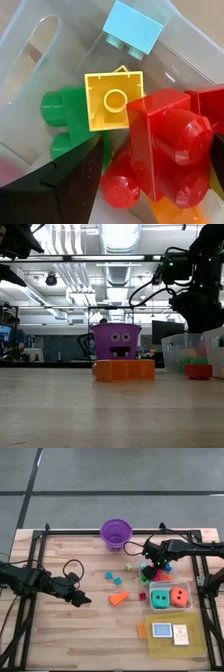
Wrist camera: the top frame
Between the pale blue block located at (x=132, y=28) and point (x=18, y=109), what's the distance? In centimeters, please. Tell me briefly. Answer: They're about 12.0 cm apart.
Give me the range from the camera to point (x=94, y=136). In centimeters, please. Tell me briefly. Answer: Roughly 10.4 cm.
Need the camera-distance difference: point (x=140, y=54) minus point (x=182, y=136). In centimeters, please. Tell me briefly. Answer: Just about 4.2 cm.
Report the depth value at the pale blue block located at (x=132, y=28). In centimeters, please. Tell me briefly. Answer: 12.0 cm from the camera.
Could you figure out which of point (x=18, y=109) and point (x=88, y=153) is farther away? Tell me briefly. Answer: My answer is point (x=18, y=109).
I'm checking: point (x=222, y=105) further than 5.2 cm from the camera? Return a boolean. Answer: True
